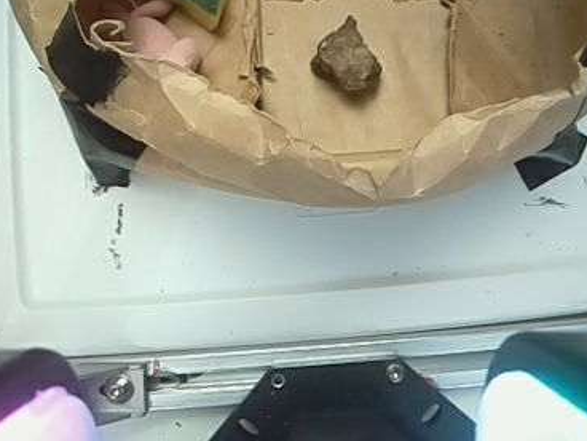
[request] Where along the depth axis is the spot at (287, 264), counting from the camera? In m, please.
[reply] 0.280 meters
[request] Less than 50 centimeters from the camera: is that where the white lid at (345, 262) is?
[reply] yes
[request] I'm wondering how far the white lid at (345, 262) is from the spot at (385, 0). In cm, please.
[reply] 14.6 centimeters
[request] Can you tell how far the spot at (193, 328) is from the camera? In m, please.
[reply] 0.278 meters
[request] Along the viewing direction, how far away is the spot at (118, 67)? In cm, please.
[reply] 17.2 centimeters
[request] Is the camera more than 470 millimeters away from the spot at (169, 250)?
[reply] no
